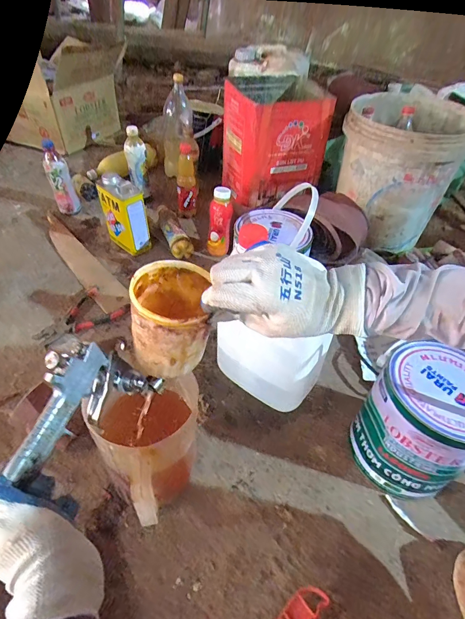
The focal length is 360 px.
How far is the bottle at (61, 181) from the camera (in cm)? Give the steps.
Edges: (45, 138), (72, 215)
Physical size ≈ 23.7 cm
Size in the image = √((72 - 45)² + (215 - 138)²) = 82 px
Depth = focal length · physical size / size in the image = 360 · 23.7 / 82 = 104.0 cm
